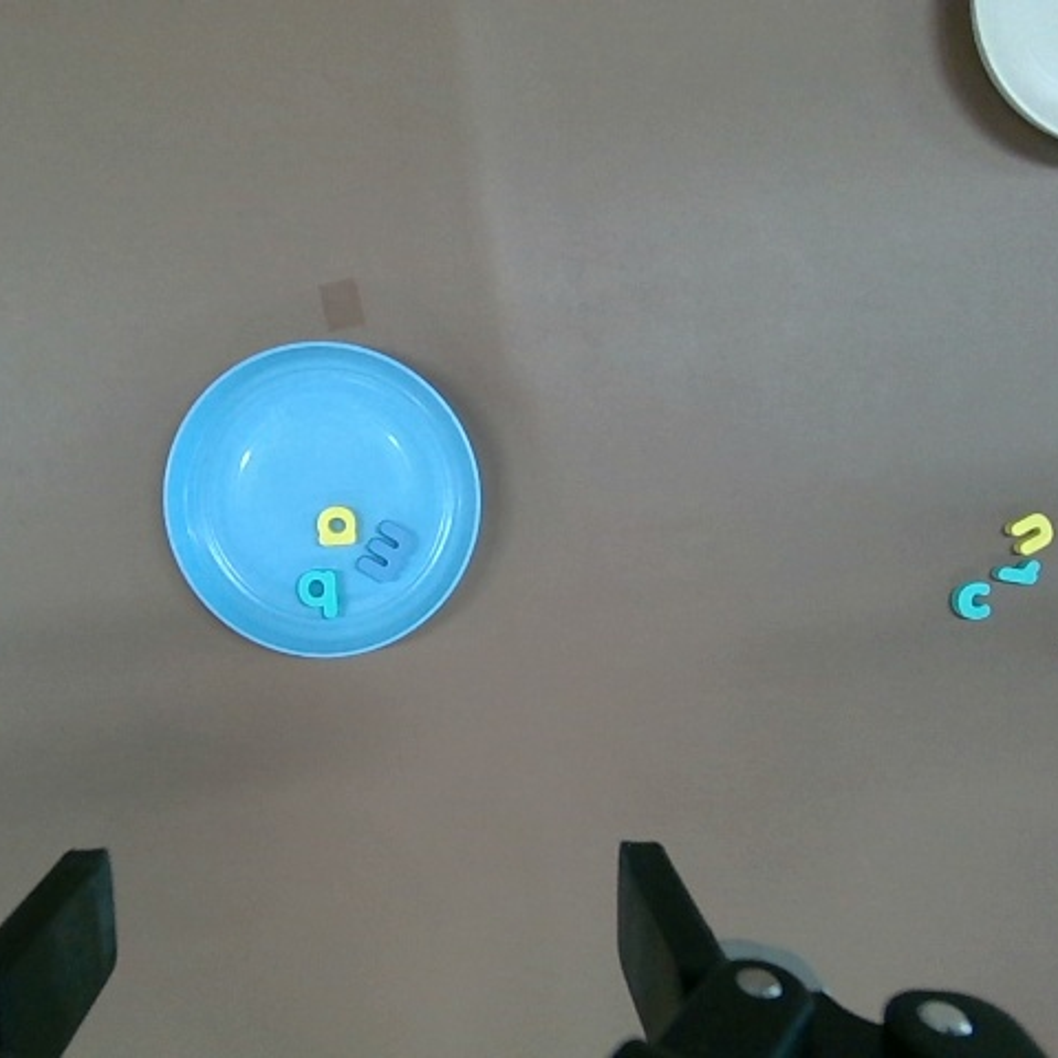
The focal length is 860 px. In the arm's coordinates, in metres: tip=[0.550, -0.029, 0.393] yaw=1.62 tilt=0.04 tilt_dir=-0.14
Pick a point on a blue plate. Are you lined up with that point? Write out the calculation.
Blue plate: pixel (311, 428)
Going straight down, the gripper lands at: (412, 557)
Gap right in the picture ≈ -0.063 m
Gap up in the picture ≈ 0.084 m
Picture right, in the arm's axes = (cos(yaw), sin(yaw)) = (cos(1.62), sin(1.62)) = (-0.049, 0.999)
Picture up, in the arm's axes = (-sin(yaw), cos(yaw)) = (-0.999, -0.049)
Move = gap right × picture right + gap up × picture up = -0.063 × (-0.049, 0.999) + 0.084 × (-0.999, -0.049) = (-0.081, -0.067) m
Goal = tip + move = (0.550, -0.029) + (-0.081, -0.067) = (0.469, -0.096) m
Distance to move = √((-0.081)² + (-0.067)²) = 0.105 m
Lined up (within 0.02 m)? 0.105 ≥ 0.02, so no
